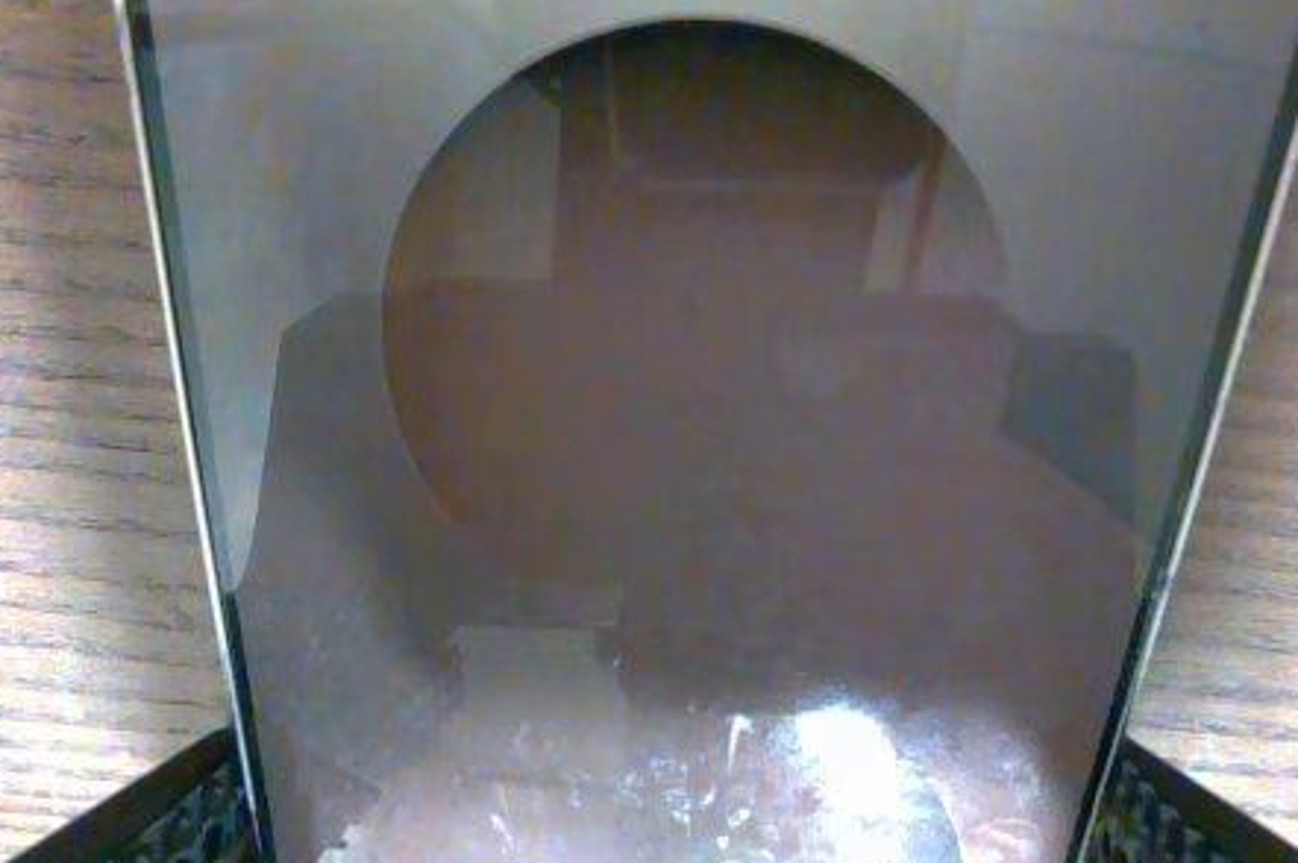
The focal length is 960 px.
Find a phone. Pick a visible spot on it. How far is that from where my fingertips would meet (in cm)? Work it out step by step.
Where the fingertips would meet: pixel (659, 788), depth ≈ 9.5 cm
Phone: pixel (715, 233), depth ≈ 7.6 cm
Ahead = object depth - fingertip depth = 7.6 - 9.5 = -1.9 cm
Right of the fingertips ≈ 0.5 cm
Down from the fingertips ≈ -5.1 cm
Total distance = √(ahead² + right² + down²) = √((-1.9)² + 0.5² + (-5.1)²) = 5.5 cm
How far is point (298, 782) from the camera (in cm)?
9.6
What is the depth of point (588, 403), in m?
0.081
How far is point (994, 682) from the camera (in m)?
0.092
